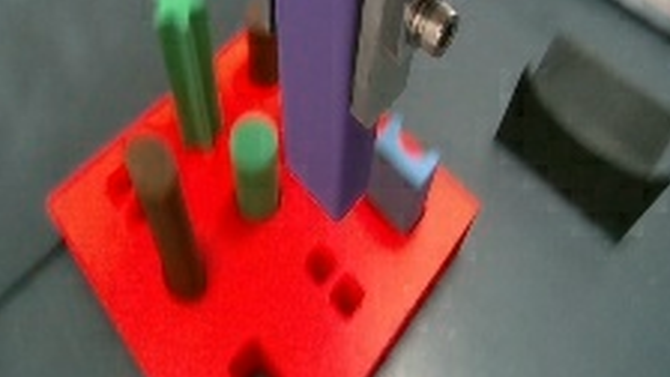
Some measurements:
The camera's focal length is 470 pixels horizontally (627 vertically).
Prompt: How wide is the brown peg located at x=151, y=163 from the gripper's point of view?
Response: 18 millimeters.

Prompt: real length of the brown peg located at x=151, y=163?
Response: 101 millimeters.

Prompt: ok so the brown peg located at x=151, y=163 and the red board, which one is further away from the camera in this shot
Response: The red board.

